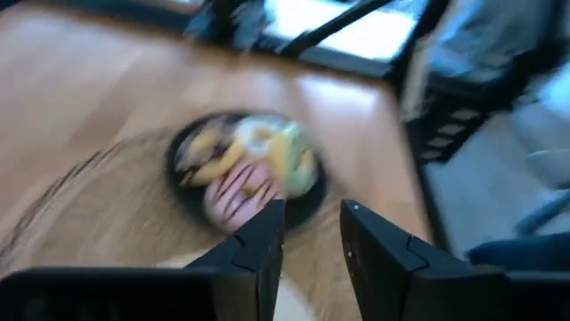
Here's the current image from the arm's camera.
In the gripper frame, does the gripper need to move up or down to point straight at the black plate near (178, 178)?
Down
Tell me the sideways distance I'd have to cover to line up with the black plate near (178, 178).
Left 12.8 cm
